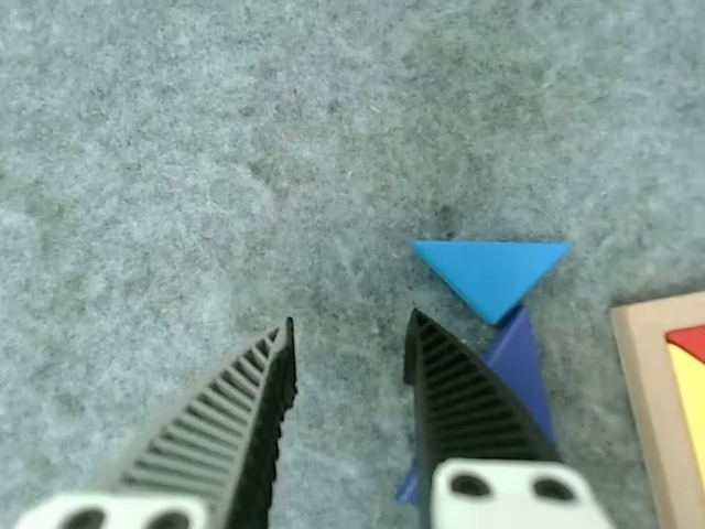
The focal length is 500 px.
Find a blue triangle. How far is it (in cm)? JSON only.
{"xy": [490, 274], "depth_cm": 14.8}
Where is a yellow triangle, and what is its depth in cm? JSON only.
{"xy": [689, 368], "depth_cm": 14.6}
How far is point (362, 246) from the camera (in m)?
0.157
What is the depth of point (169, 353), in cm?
15.1
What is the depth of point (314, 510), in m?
0.145
